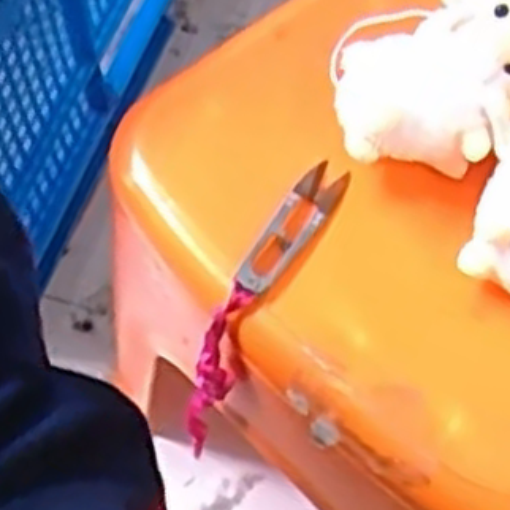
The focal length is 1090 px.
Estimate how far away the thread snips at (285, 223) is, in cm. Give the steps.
Opposite edges: (327, 165), (239, 292)
True size ~ 8.0 cm
Size in the image = sqrt((327 - 239)**2 + (292 - 165)**2) = 155 px
Depth = focal length * true size / size in the image = 1090 * 8.0 / 155 = 56.3 cm
